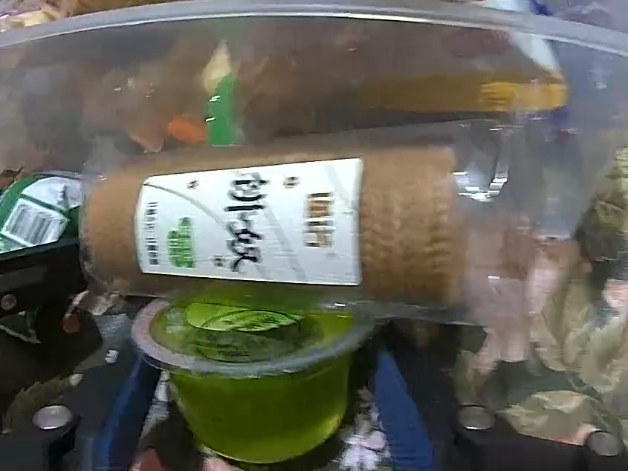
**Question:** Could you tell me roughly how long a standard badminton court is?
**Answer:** A standard badminton court is about 13.4 metres long.

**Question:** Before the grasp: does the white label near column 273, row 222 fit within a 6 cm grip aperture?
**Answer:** Yes.

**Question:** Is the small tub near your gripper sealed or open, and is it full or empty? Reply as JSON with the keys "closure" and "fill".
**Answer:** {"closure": "sealed", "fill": "full"}

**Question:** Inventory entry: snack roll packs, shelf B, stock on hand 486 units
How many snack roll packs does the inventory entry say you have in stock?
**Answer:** The entry lists 486 units in stock.

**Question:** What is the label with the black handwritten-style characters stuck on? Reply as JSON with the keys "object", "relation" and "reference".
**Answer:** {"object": "label with black characters", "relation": "on", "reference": "clear package holding a brown roll"}

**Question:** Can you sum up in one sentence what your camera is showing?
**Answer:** A clear plastic package with a brown roll-shaped product and a white label sits above a small tub of something green, with a clear plastic container behind them and a leafy patterned surface around.

